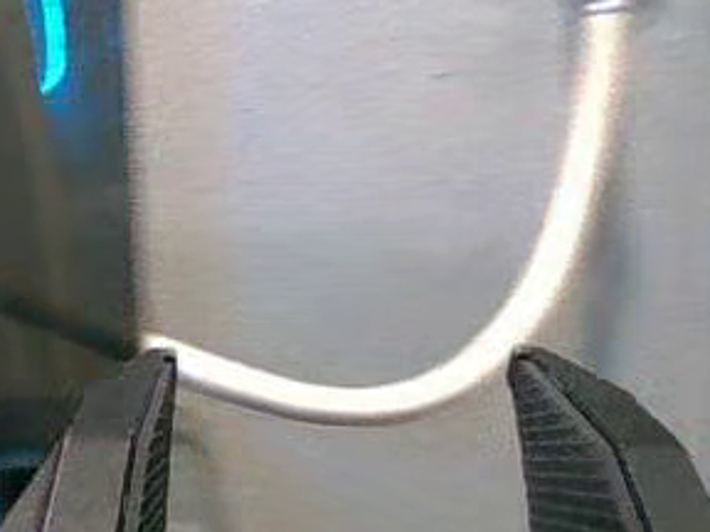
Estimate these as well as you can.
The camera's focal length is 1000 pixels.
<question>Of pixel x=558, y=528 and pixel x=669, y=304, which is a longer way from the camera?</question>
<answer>pixel x=669, y=304</answer>
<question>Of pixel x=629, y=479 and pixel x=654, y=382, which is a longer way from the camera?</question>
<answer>pixel x=654, y=382</answer>
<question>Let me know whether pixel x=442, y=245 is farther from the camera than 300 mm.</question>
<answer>yep</answer>
